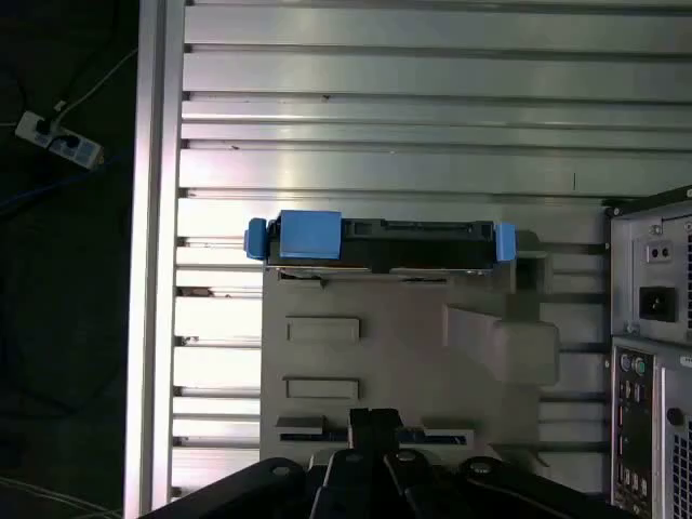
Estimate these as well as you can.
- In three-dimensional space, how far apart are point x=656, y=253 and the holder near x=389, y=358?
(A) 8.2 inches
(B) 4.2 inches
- A
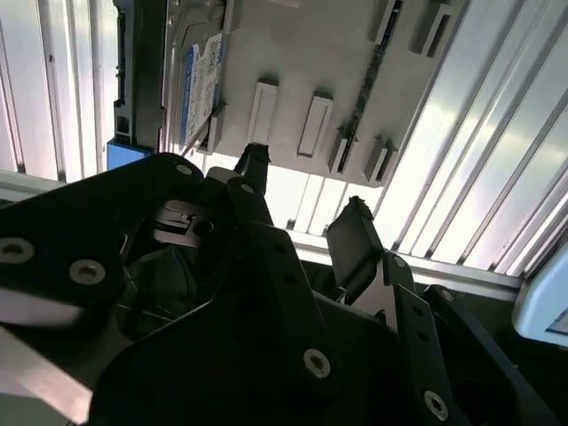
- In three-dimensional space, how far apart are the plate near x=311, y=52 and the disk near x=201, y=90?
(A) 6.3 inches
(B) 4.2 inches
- B
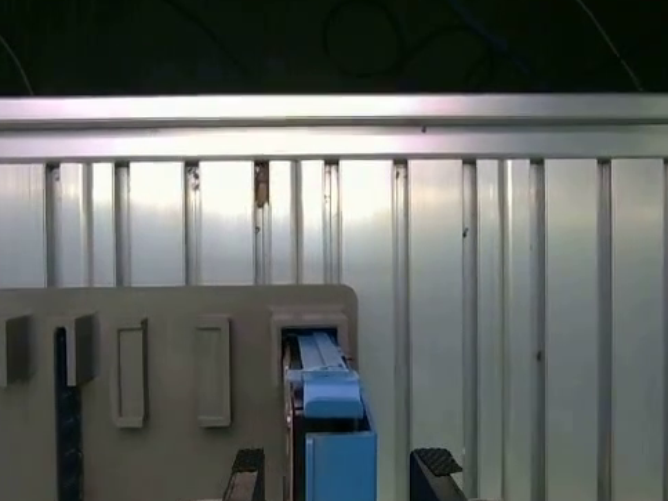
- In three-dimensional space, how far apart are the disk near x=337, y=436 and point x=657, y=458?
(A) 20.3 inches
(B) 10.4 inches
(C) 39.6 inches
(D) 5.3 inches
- B
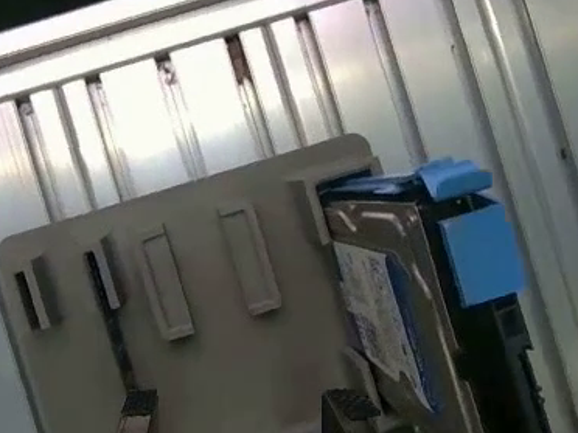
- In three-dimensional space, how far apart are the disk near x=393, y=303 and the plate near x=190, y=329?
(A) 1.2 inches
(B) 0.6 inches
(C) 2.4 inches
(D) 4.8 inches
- D
